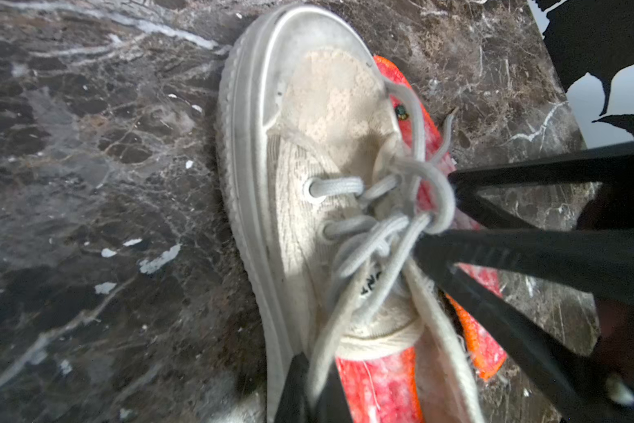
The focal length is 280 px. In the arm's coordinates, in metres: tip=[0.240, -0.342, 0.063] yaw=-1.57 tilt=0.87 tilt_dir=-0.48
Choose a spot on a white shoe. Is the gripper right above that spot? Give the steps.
White shoe: pixel (323, 173)
Going straight down, the gripper lands at: (259, 344)
Offset right in the picture ≈ 0.001 m
Offset up in the picture ≈ 0.063 m
Picture right, in the arm's axes = (cos(yaw), sin(yaw)) = (cos(-1.57), sin(-1.57)) = (0.001, -1.000)
Picture up, in the arm's axes = (-sin(yaw), cos(yaw)) = (1.000, 0.001)
Move = offset right × picture right + offset up × picture up = 0.001 × (0.001, -1.000) + 0.063 × (1.000, 0.001) = (0.063, -0.001) m
Target = tip + move = (0.240, -0.342) + (0.063, -0.001) = (0.303, -0.343) m
Distance to move = √(0.063² + (-0.001)²) = 0.063 m
Lined up (within 0.02 m)? 0.063 ≥ 0.02, so no
